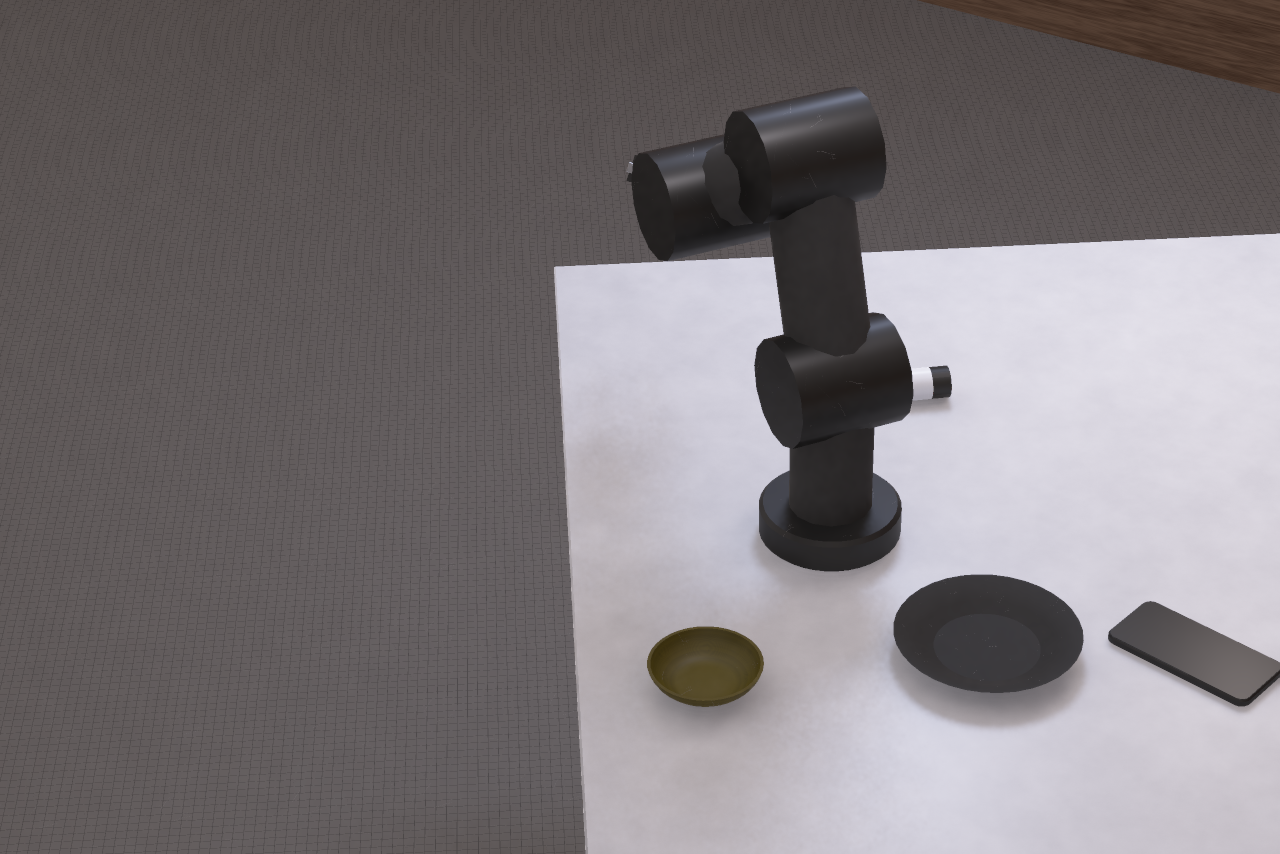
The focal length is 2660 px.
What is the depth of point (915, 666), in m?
2.35
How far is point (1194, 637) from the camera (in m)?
2.40
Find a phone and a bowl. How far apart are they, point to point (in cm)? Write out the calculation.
Phone: at (1195, 653), depth: about 238.2 cm
Bowl: at (705, 665), depth: about 238.9 cm
Offset in the image plane: about 43.9 cm
Depth offset = 238.9 - 238.2 = 0.7 cm
Straight-line distance = sqrt(offset in the image plane^2 + depth offset^2) = sqrt(43.9^2 + 0.7^2) = 43.9 cm
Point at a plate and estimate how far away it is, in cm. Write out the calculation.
Pixel: (988, 633)
Edges: (893, 633), (1082, 633)
Size in pixels = 1082 - 893 = 189 px
True size: about 17.0 cm
Depth = focal length * true size / size in pixels = 2660 * 17.0 / 189 = 239.3 cm
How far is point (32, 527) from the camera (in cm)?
370.7
